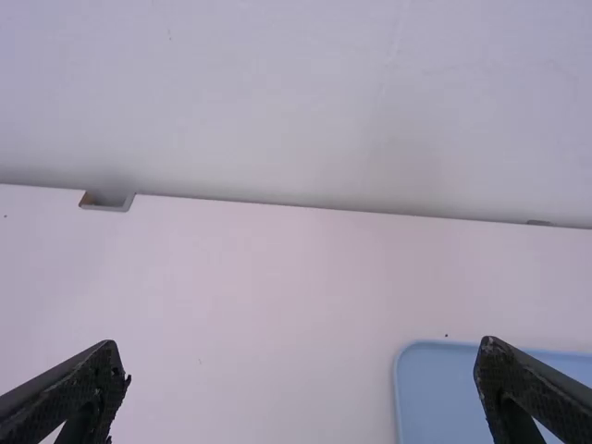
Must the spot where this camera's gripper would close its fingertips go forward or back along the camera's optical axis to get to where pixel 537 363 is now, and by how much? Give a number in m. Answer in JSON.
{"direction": "back", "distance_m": 0.020}

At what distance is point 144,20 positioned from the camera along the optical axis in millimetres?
322

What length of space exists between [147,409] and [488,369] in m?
0.315

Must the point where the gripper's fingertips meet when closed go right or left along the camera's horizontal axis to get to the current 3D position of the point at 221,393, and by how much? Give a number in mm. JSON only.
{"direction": "left", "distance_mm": 69}

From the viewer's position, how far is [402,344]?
364 millimetres

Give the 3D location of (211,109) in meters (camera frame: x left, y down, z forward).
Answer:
(0.092, -0.126, 0.389)

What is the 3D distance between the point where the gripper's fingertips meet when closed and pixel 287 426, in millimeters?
259

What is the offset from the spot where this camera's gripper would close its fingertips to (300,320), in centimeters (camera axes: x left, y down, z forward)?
(-0.2, 6.2, 28.0)

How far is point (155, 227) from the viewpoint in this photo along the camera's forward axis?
439mm

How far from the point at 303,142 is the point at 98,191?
294 mm

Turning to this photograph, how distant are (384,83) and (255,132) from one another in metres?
0.147

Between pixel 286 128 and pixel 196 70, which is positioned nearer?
pixel 196 70

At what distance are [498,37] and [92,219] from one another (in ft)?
1.548

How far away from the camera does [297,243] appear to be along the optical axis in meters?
0.434

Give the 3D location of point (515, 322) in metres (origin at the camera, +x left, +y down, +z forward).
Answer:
(-0.234, 0.103, 0.385)

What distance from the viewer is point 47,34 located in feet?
1.107

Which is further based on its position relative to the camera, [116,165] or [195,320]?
[116,165]

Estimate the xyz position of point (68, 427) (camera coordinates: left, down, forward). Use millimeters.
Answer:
(52, 46, 81)

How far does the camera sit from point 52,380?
71mm

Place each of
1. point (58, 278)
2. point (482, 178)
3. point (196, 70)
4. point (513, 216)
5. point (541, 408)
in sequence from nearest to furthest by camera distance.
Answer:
point (541, 408) → point (196, 70) → point (58, 278) → point (482, 178) → point (513, 216)

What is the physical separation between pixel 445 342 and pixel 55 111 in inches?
19.16

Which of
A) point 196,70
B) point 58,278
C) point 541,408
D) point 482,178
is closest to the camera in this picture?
point 541,408

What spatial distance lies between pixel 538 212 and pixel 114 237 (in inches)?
21.29

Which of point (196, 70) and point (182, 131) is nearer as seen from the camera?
point (196, 70)

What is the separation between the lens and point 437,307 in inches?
15.40

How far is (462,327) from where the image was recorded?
378 mm

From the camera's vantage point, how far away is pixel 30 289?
0.379m
